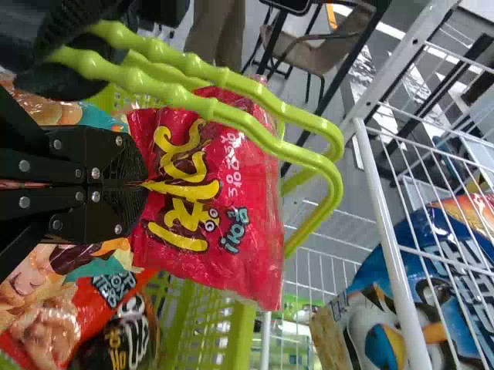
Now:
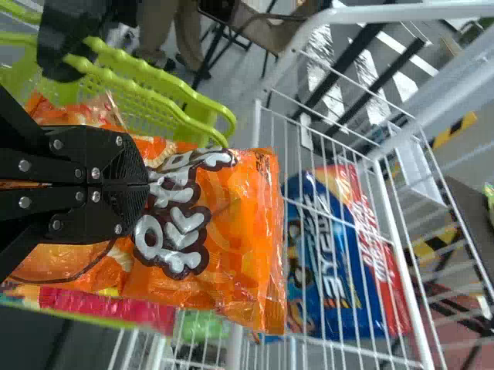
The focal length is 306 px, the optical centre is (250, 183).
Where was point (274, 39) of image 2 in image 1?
[315, 61]
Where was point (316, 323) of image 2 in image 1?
out of view
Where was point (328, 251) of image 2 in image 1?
out of view
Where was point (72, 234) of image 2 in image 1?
on the gripper
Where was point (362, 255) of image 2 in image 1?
out of view
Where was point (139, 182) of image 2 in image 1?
on the gripper
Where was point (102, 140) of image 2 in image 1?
on the gripper
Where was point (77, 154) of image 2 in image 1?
on the gripper
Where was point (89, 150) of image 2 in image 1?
on the gripper
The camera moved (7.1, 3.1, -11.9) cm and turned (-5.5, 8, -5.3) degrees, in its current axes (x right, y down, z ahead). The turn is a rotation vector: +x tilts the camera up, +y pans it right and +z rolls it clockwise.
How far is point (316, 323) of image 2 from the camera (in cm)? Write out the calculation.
In image 1: out of view, so can't triangulate
Estimated depth ≈ 40.7 cm
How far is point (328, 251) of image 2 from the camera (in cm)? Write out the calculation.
In image 1: out of view, so can't triangulate
Estimated depth ≈ 44.1 cm
